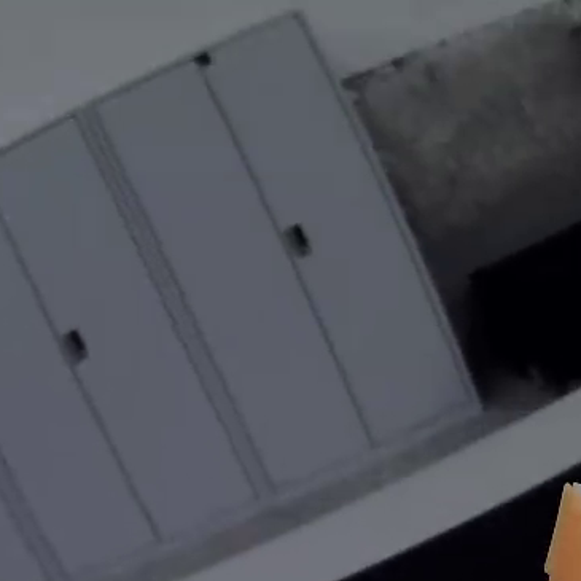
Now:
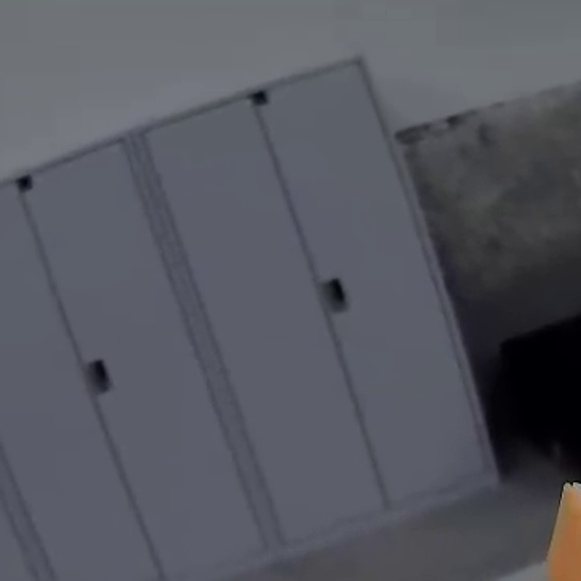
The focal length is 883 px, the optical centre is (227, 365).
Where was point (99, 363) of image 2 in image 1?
[74, 333]
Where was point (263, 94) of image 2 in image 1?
[207, 56]
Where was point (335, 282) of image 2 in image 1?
[296, 229]
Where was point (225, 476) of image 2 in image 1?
[209, 431]
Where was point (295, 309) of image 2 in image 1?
[260, 259]
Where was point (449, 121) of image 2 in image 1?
[395, 64]
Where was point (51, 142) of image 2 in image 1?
[8, 127]
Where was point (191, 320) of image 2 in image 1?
[160, 281]
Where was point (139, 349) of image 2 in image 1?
[112, 315]
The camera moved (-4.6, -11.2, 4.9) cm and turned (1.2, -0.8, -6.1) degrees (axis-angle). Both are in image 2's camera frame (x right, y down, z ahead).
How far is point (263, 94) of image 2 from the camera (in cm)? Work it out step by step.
Same point in image 1: (207, 56)
Lens distortion: too large to triangulate
Depth ≈ 334.4 cm
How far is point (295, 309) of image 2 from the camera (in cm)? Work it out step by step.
Same point in image 1: (260, 259)
Lens distortion: small
Without the rotation = (260, 259) rotated by (-1.2, 0.8, 6.1) degrees = (282, 282)
Shift in y = 282 - 309 = -27 px
Pixels from centre = 282 - 365 = -83 px
Depth = (focal length · move down - pixels from centre · move ahead) / shift = (883 · (-11.2) - (-83) · 4.9) / (-27) = (-9889.6 - (-406.7)) / (-27) = -9482.9 / (-27) = 351.2 cm
